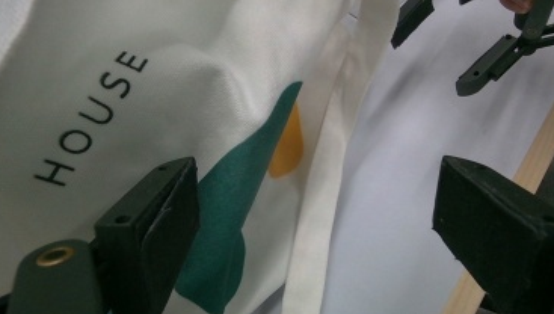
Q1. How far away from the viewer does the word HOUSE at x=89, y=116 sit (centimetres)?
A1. 10.9

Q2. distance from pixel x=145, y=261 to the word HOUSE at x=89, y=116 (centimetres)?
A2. 6.4

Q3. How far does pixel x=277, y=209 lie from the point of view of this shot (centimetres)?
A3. 21.4

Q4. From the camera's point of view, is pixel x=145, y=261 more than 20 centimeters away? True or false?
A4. False

